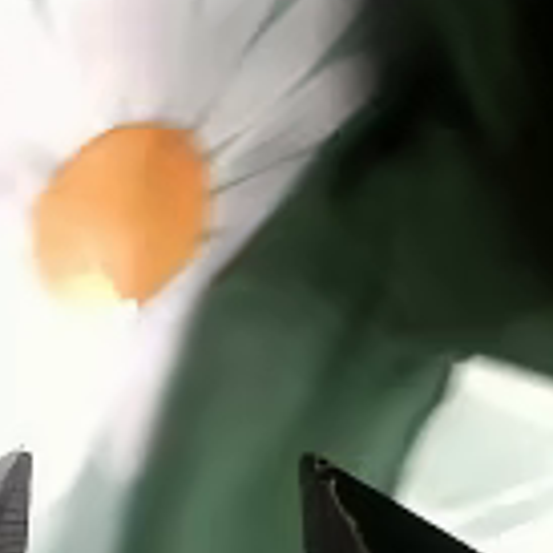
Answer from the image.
I want to know how far the point at 2,437 is from the camera. Give it in mm. 183 mm
Measure the straight-line distance from the point at 46,542 to the point at 151,159. Give it in mm. 89 mm
is the point at 151,159 nearer to camera compared to the point at 421,542
Write 1 for yes and 0 for no. 0
The point at 46,542: less than 300 mm from camera? Write 1 for yes and 0 for no. 1
Next, the distance between the point at 244,127 and the point at 2,437. Give it in mm. 76 mm
distance camera the point at 232,183
Give it in mm. 194 mm
Distance from the point at 421,542 to the point at 94,450 (mm)? 123 mm
Depth reading at the point at 94,450 (mm)? 202 mm
